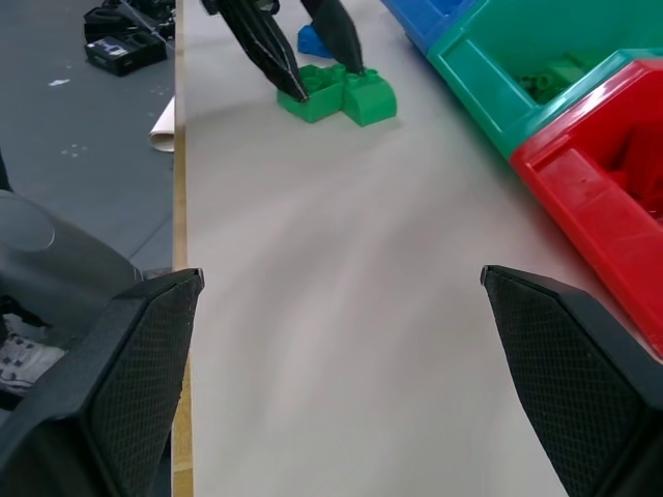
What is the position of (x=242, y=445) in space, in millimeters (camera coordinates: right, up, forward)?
(-27, -65, 133)

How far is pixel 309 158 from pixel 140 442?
19.2 centimetres

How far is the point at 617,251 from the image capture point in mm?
165

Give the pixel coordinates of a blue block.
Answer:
(312, 42)

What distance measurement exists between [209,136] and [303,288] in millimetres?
123

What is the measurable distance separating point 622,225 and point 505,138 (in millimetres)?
75

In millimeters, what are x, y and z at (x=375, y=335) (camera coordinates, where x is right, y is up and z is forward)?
(20, -36, 164)

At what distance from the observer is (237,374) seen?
0.149 metres

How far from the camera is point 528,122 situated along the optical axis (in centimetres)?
20.8

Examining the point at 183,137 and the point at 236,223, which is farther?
the point at 183,137

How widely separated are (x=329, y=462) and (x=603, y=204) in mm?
153

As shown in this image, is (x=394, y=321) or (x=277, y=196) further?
(x=277, y=196)

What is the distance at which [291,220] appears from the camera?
0.205m

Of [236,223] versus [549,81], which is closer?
[236,223]

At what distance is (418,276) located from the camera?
0.607ft

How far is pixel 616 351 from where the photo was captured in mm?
62

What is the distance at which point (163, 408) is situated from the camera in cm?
7.6

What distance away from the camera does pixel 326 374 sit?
0.498ft
